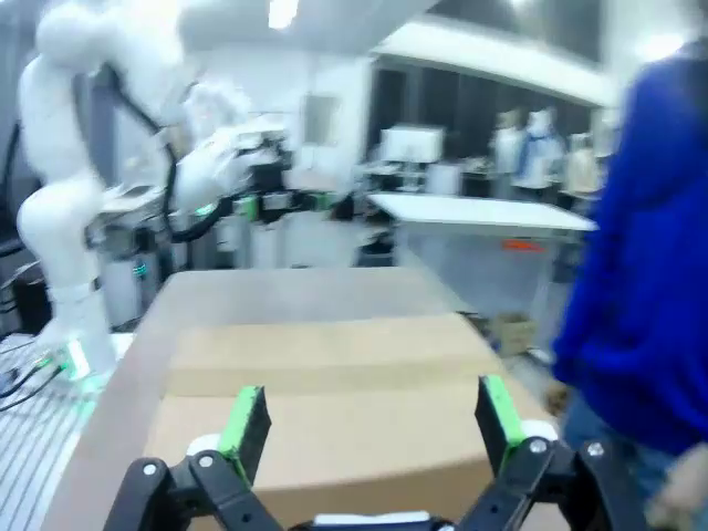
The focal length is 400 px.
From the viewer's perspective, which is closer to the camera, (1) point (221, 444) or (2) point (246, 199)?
(1) point (221, 444)

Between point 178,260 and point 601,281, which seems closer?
point 601,281

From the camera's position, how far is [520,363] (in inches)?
86.28

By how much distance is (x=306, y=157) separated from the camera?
557.7 centimetres

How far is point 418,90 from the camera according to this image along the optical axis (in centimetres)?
553.0

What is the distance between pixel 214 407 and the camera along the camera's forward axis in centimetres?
32.0

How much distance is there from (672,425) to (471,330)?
350 mm

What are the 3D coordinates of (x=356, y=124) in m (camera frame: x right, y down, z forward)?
(0.024, -2.233, 5.589)

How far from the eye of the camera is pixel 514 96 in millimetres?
5661

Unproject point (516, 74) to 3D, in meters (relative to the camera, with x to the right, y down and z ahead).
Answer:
(2.480, -3.111, 5.283)

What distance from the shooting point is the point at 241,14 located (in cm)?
378.3

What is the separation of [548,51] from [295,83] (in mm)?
3997

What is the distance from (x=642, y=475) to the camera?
466 mm

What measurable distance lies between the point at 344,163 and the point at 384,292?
16.977 ft

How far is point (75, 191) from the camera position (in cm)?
57.8

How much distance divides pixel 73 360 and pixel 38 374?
0.110 metres

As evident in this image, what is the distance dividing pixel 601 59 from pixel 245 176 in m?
7.266

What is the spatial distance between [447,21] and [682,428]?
19.721ft

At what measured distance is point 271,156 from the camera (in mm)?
592

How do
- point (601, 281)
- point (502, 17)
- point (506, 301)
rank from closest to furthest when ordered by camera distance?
point (601, 281) → point (506, 301) → point (502, 17)

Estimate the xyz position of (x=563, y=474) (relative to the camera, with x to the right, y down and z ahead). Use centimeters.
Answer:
(5.6, 5.3, 8.8)

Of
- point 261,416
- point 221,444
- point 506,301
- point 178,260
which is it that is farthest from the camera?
point 506,301
